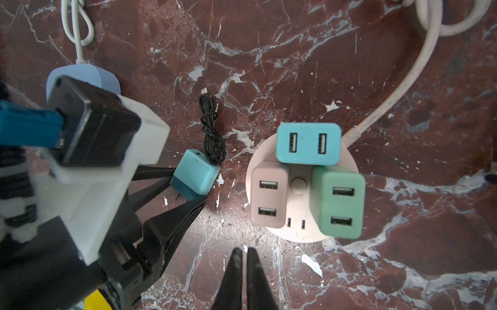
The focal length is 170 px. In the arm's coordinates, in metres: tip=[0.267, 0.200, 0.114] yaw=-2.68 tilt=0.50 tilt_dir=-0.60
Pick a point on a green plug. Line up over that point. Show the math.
Green plug: pixel (340, 202)
Where the gripper would land: (255, 229)
Offset right in the image ≈ 0.055 m
Offset up in the image ≈ 0.023 m
Image right, in the arm's axes = (cos(yaw), sin(yaw)) = (cos(-2.68), sin(-2.68)) = (-0.895, -0.445)
Image up, in the arm's axes = (-sin(yaw), cos(yaw)) = (0.445, -0.895)
Move = offset right × image right + offset up × image up = 0.055 × (-0.895, -0.445) + 0.023 × (0.445, -0.895) = (-0.039, -0.045) m
Target = tip + move = (0.267, 0.200) + (-0.039, -0.045) = (0.228, 0.155) m
Length of the move = √((-0.039)² + (-0.045)²) = 0.060 m
Lined up before moving (within 0.02 m)? 0.060 ≥ 0.02, so no
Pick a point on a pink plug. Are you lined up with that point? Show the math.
Pink plug: pixel (269, 197)
Where the gripper would land: (255, 229)
Offset right in the image ≈ 0.009 m
Offset up in the image ≈ 0.023 m
Image right, in the arm's axes = (cos(yaw), sin(yaw)) = (cos(-2.68), sin(-2.68)) = (-0.895, -0.445)
Image up, in the arm's axes = (-sin(yaw), cos(yaw)) = (0.445, -0.895)
Move = offset right × image right + offset up × image up = 0.009 × (-0.895, -0.445) + 0.023 × (0.445, -0.895) = (0.002, -0.025) m
Target = tip + move = (0.267, 0.200) + (0.002, -0.025) = (0.269, 0.175) m
Length of the move = √(0.002² + (-0.025)²) = 0.025 m
Lined up (within 0.02 m)? 0.025 ≥ 0.02, so no
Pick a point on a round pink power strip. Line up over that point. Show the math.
Round pink power strip: pixel (296, 232)
Where the gripper would land: (255, 229)
Offset right in the image ≈ 0.030 m
Offset up in the image ≈ -0.017 m
Image right, in the arm's axes = (cos(yaw), sin(yaw)) = (cos(-2.68), sin(-2.68)) = (-0.895, -0.445)
Image up, in the arm's axes = (-sin(yaw), cos(yaw)) = (0.445, -0.895)
Move = offset right × image right + offset up × image up = 0.030 × (-0.895, -0.445) + (-0.017) × (0.445, -0.895) = (-0.034, 0.002) m
Target = tip + move = (0.267, 0.200) + (-0.034, 0.002) = (0.233, 0.202) m
Length of the move = √((-0.034)² + 0.002²) = 0.034 m
Lined up before moving (within 0.02 m)? 0.034 ≥ 0.02, so no
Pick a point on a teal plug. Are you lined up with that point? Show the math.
Teal plug: pixel (307, 143)
Where the gripper would land: (255, 229)
Offset right in the image ≈ 0.035 m
Offset up in the image ≈ 0.059 m
Image right, in the arm's axes = (cos(yaw), sin(yaw)) = (cos(-2.68), sin(-2.68)) = (-0.895, -0.445)
Image up, in the arm's axes = (-sin(yaw), cos(yaw)) = (0.445, -0.895)
Move = offset right × image right + offset up × image up = 0.035 × (-0.895, -0.445) + 0.059 × (0.445, -0.895) = (-0.005, -0.068) m
Target = tip + move = (0.267, 0.200) + (-0.005, -0.068) = (0.262, 0.132) m
Length of the move = √((-0.005)² + (-0.068)²) = 0.068 m
Lined up (within 0.02 m)? 0.068 ≥ 0.02, so no
